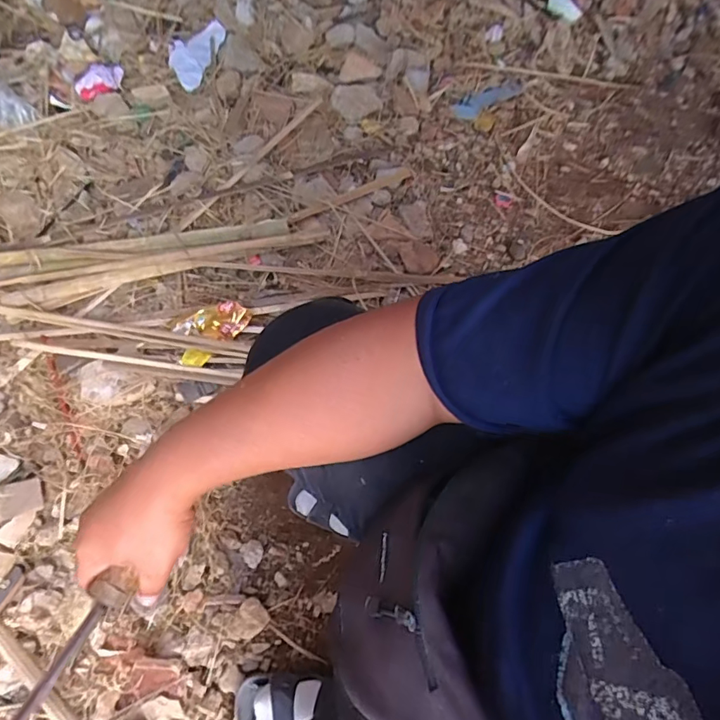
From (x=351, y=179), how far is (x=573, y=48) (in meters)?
0.659

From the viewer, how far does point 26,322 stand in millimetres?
847

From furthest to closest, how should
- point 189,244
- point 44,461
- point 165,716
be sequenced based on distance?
1. point 189,244
2. point 44,461
3. point 165,716

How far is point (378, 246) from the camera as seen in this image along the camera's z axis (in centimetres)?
93.1

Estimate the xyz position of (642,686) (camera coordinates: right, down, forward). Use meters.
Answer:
(0.130, 0.150, 0.227)

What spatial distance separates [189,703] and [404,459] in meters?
0.535

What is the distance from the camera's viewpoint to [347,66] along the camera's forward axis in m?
1.080

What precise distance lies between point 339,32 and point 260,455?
1.125 m

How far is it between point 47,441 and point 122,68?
0.820 meters

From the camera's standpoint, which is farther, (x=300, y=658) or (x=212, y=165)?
(x=212, y=165)

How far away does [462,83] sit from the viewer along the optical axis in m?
1.116

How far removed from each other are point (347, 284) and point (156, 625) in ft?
2.003

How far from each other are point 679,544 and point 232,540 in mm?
678

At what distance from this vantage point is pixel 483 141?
3.421 ft

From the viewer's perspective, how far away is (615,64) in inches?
45.66

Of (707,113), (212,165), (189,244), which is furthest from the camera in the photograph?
(707,113)

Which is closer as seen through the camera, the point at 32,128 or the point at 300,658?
the point at 300,658

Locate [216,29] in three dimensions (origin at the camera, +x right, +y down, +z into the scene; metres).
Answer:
(-0.335, -0.771, 1.151)

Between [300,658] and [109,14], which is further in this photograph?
[109,14]

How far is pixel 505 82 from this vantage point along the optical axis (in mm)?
1120

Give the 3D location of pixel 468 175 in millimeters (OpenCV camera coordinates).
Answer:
(226, -384, 1025)

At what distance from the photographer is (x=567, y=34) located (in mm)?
1159

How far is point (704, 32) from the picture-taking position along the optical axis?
1185 millimetres
